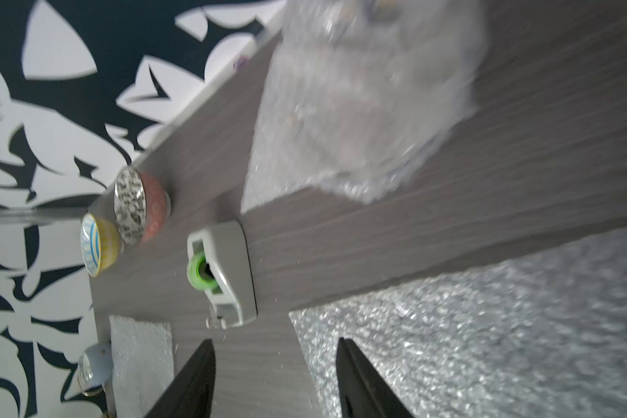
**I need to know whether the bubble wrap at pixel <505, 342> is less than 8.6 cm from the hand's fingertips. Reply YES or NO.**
NO

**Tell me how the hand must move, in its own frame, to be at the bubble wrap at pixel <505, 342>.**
14.5 cm to the right, 5.4 cm down and 4.4 cm forward

